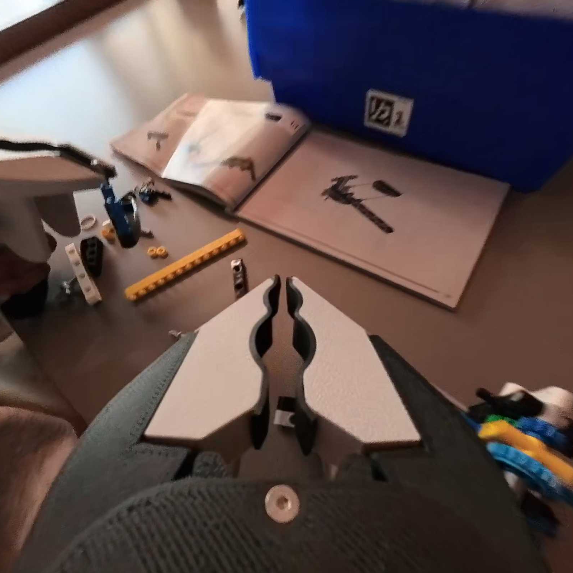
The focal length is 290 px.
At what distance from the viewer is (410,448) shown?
2.40 inches

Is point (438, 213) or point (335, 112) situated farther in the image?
point (335, 112)

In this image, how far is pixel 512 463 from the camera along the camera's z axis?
97 millimetres

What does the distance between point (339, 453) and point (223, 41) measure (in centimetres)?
54.8

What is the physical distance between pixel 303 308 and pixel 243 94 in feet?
1.143

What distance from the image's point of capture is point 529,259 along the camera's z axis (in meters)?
0.202

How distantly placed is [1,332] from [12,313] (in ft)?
0.108

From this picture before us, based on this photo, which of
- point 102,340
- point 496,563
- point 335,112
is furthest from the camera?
point 335,112

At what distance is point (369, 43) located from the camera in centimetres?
22.4

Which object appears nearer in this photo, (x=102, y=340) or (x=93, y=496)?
(x=93, y=496)

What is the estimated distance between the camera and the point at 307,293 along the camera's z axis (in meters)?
0.116

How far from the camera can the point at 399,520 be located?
0.046 m

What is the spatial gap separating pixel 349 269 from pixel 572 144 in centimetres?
15.7

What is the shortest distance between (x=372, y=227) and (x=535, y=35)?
0.129 meters

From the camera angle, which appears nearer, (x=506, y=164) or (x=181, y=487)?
(x=181, y=487)

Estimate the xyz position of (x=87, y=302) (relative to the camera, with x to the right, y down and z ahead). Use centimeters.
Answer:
(-15.9, 1.4, 22.9)

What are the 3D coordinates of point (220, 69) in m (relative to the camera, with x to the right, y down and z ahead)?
(-0.087, -0.282, 0.398)

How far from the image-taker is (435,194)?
0.239 metres

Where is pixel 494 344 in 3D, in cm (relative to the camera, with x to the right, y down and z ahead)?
(12.7, 3.6, 17.5)

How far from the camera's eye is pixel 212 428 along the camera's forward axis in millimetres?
64

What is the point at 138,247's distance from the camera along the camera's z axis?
25.2cm

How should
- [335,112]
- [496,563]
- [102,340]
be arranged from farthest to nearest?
[335,112] → [102,340] → [496,563]

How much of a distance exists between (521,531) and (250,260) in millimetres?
206
